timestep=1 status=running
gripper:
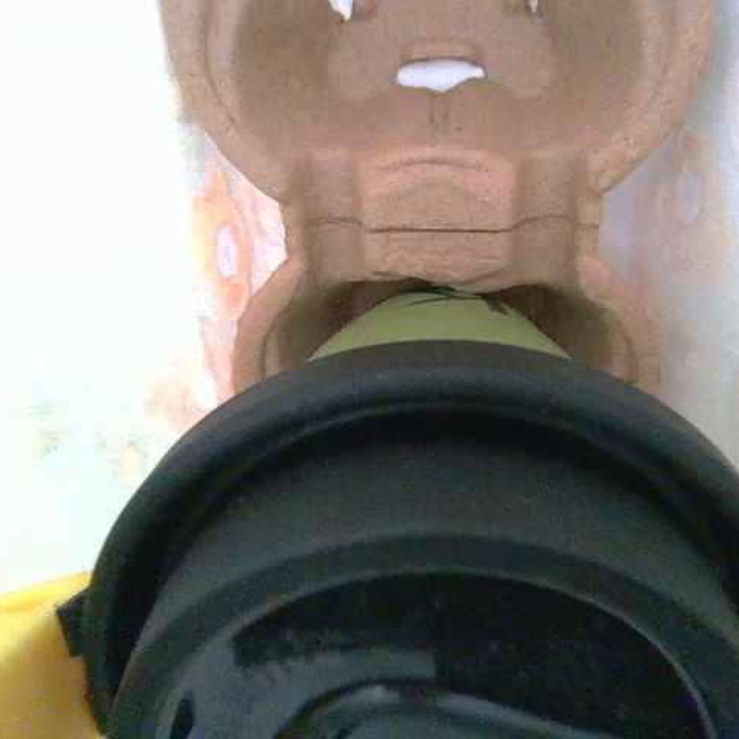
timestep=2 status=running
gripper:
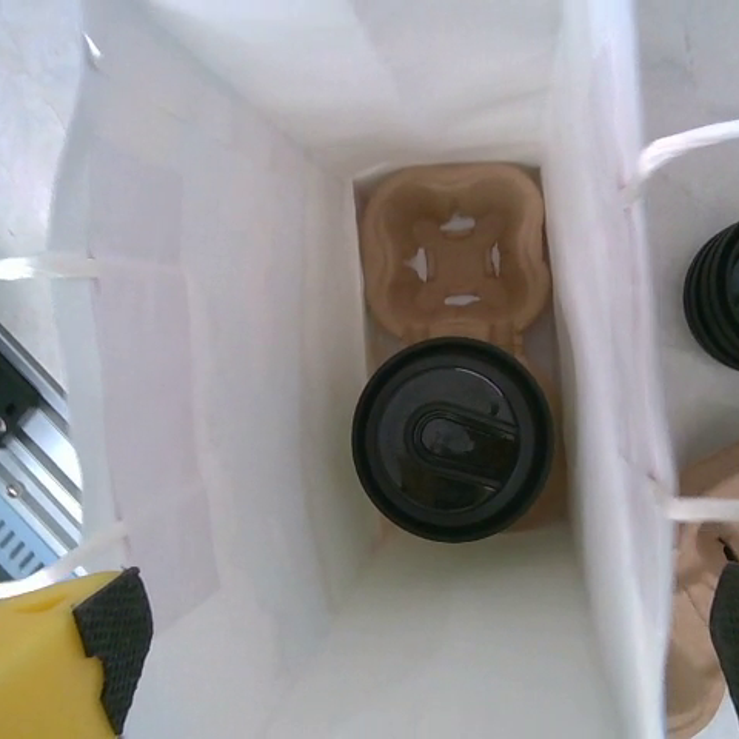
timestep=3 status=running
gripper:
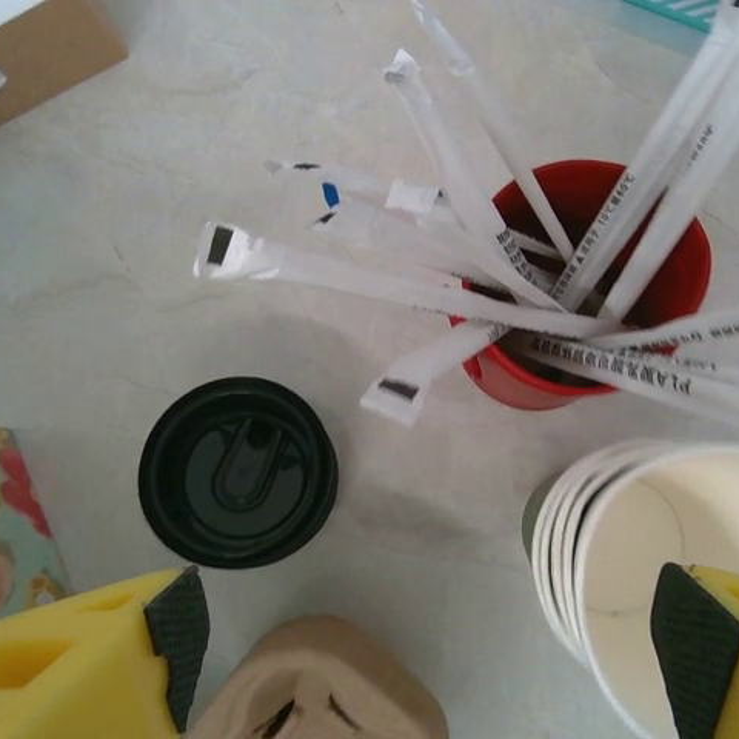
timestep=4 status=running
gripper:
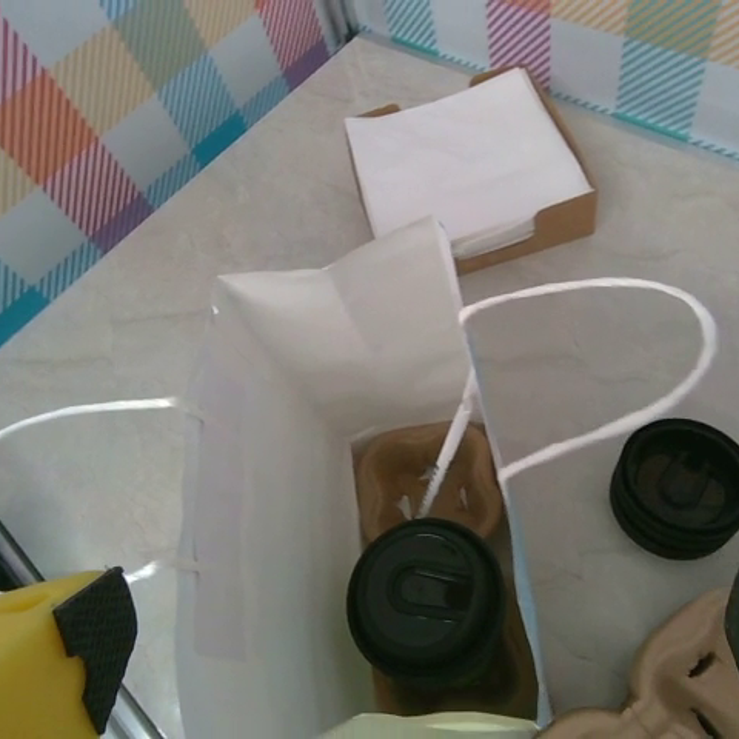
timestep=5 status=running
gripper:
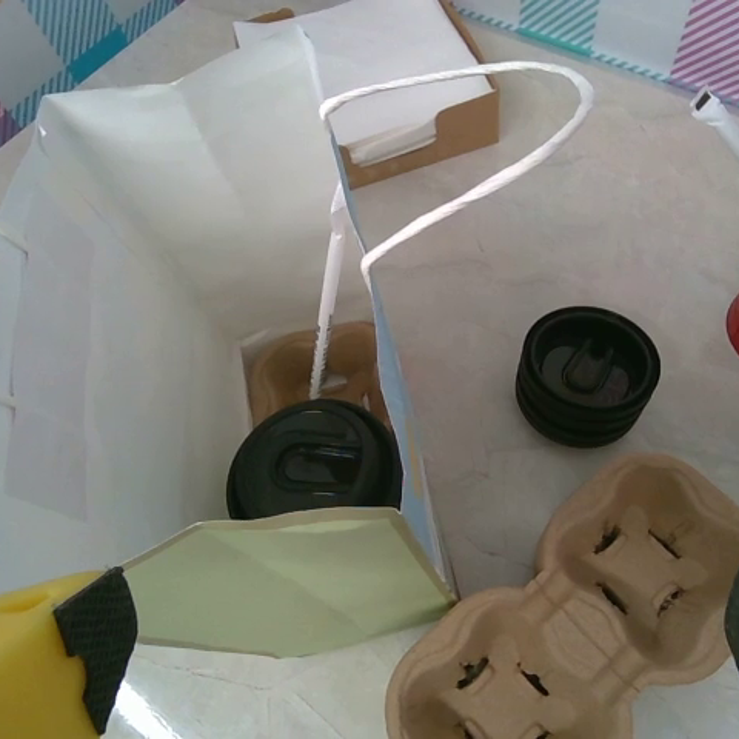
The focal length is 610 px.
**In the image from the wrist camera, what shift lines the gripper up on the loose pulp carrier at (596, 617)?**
Right: 8.6cm, down: 17.0cm

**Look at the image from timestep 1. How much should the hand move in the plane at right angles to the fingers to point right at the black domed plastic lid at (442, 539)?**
Right: 0.1cm, up: 3.5cm

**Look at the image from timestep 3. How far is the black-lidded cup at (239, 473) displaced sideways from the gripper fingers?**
Left: 9.1cm

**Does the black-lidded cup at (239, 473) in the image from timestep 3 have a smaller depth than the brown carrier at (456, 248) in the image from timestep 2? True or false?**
True

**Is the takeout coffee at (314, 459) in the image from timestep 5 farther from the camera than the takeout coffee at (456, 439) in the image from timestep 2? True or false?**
True

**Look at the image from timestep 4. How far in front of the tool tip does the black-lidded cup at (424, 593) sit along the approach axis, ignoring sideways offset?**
About 17.2cm

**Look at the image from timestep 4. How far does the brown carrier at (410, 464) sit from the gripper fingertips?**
About 40.2cm

